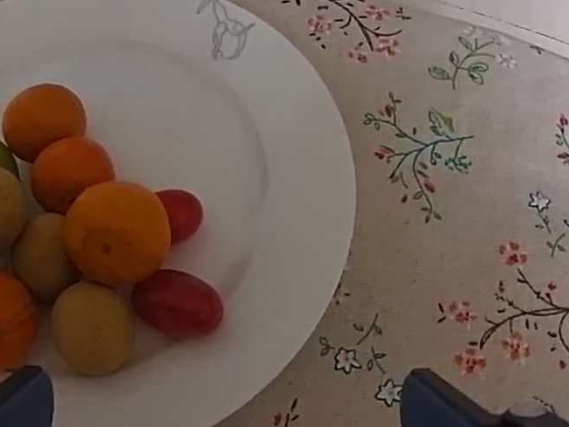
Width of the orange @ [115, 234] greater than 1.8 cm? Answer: Yes.
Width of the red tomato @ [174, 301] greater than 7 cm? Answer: No.
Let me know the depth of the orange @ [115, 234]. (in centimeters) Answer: Close to 19.2 cm.
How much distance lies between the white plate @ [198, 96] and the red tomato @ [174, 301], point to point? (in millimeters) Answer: Somewhere around 92 mm.
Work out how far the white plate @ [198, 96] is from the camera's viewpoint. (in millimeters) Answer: The white plate @ [198, 96] sits about 254 mm away.
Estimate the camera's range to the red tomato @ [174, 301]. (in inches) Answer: It's 7.9 in away.
